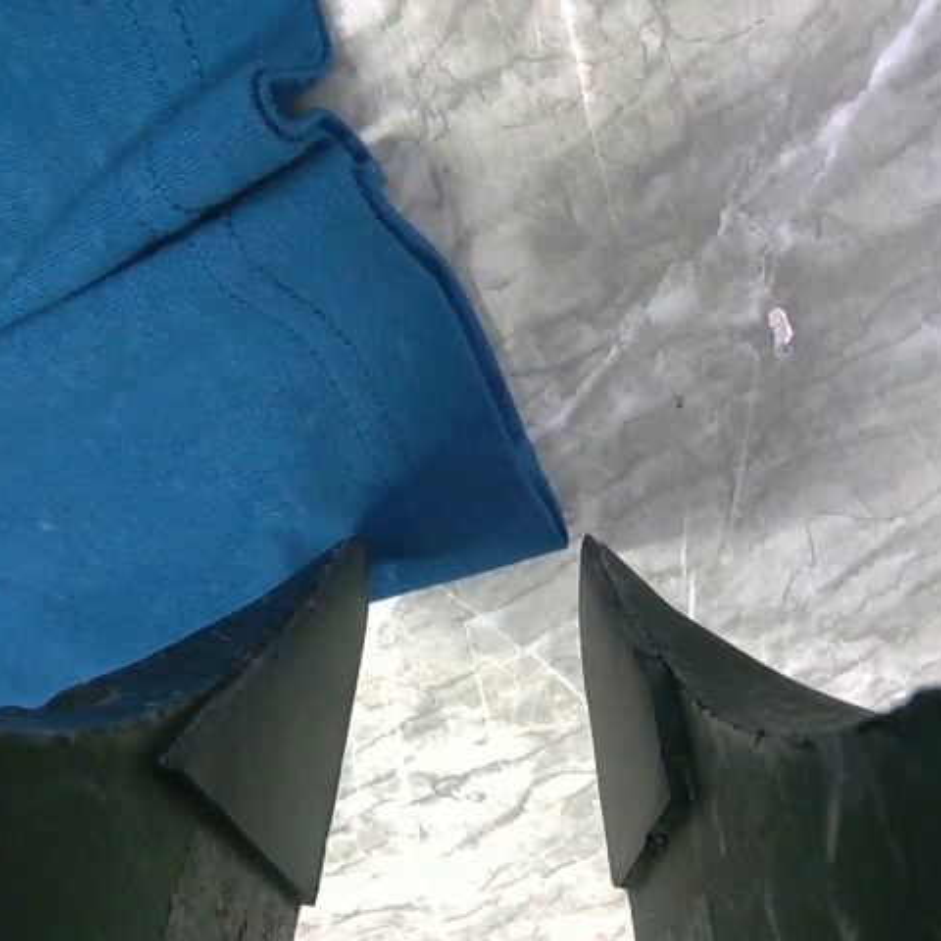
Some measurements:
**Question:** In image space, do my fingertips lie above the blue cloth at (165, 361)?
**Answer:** No.

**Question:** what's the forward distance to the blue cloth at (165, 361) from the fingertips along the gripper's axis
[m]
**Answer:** Around 0.017 m forward.

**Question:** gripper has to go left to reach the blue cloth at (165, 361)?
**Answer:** Yes.

